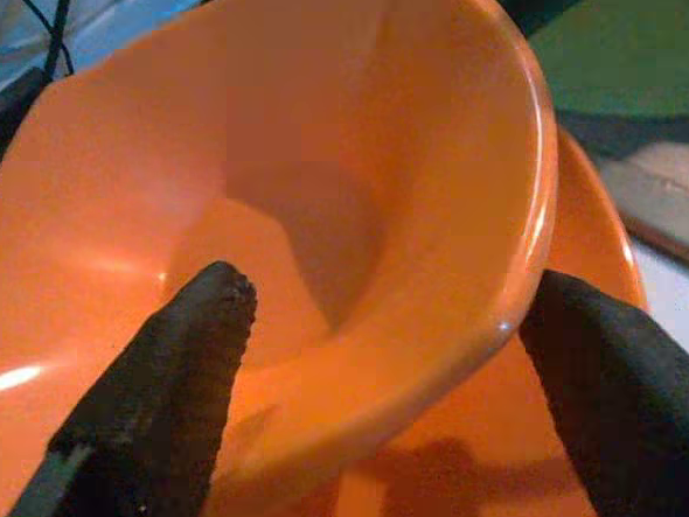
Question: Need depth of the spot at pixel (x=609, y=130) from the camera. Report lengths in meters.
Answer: 0.181 m, roughly.

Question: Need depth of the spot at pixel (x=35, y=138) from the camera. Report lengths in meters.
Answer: 0.180 m, roughly.

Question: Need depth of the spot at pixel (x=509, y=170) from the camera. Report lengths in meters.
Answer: 0.090 m, roughly.

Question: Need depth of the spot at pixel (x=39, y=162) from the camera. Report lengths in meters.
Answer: 0.183 m, roughly.

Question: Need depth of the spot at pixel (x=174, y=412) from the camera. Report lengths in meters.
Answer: 0.064 m, roughly.

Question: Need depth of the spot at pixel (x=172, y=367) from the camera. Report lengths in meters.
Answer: 0.066 m, roughly.

